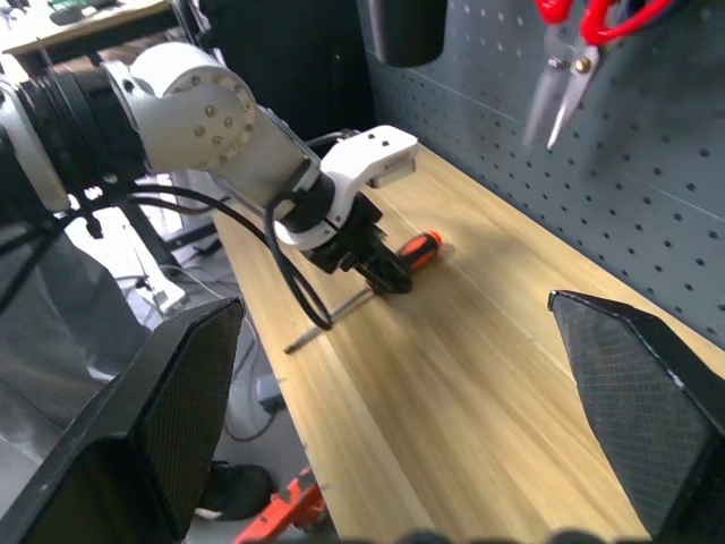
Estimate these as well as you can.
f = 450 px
Am I right that point (144,441) is closer to the camera than point (632,203), or not? Write 1 for yes and 0 for no.
1
Which one's further back, point (508,207) or point (410,507)?
Between point (508,207) and point (410,507), the one lying at greater depth is point (508,207).
camera distance: point (276,137) less than point (636,287)? Write 1 for yes and 0 for no.
1
what depth is point (710,210) at
Seen from the camera, point (710,210) lies at a depth of 29.6 centimeters.
I'm wondering how far point (276,137) is from point (636,287).
distance from point (636,287) to point (276,137) is roughly 33.1 centimeters
What distance separates point (710,210) from point (632,203)?
From point (710,210) to point (632,203) it is 6.1 centimeters.
